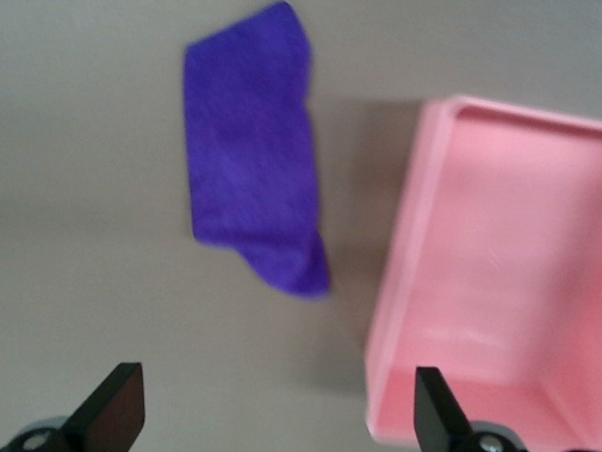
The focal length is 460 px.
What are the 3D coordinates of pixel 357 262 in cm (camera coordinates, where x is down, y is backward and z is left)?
(3.9, -49.0, -6.0)

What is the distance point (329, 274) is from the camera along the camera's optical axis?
495 millimetres

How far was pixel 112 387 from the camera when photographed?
134 mm

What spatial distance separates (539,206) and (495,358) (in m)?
0.185

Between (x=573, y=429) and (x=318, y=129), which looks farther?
(x=573, y=429)

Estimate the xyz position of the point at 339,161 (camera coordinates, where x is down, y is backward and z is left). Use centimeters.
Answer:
(-6.4, -45.3, -3.8)

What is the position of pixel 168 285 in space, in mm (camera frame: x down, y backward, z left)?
(64, -501, 142)

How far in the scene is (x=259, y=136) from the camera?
438mm

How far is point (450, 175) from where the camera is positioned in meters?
0.455

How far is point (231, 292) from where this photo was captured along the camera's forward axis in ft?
1.653

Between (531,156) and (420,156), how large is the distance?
11.9cm

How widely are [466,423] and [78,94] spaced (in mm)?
438

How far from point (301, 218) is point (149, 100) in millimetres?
182

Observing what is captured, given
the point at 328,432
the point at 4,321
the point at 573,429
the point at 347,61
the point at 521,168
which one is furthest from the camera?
the point at 328,432

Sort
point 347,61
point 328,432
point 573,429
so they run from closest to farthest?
point 347,61 < point 573,429 < point 328,432

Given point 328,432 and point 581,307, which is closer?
point 581,307

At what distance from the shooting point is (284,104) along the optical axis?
1.406ft

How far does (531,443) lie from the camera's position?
0.460 metres

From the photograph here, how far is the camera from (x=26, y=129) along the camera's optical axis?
443 mm

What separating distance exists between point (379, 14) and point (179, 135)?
218 millimetres

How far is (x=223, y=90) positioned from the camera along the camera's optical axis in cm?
42.6

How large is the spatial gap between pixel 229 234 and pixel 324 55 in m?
0.196

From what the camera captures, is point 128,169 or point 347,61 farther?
point 128,169
